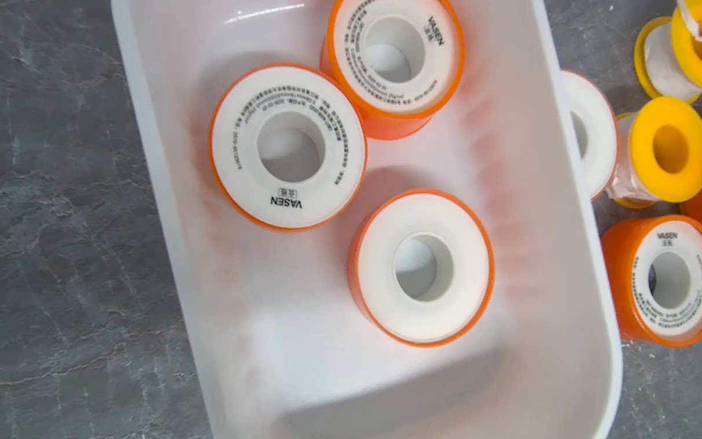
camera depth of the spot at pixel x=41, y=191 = 185 mm
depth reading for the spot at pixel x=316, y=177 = 179 mm
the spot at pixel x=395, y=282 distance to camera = 184 mm
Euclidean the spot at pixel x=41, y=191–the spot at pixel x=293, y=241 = 118 mm
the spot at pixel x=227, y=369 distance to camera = 143 mm
